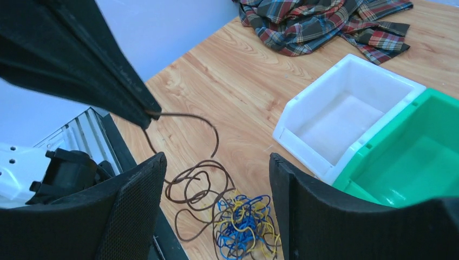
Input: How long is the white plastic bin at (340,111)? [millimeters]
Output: Around 184 millimeters long.
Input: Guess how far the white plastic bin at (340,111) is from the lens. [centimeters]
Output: Looks like 41.4 centimeters.
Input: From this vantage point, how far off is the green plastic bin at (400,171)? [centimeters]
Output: The green plastic bin at (400,171) sits about 33.1 centimeters away.
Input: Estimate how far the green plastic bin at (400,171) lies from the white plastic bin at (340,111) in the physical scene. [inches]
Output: Approximately 5.2 inches.
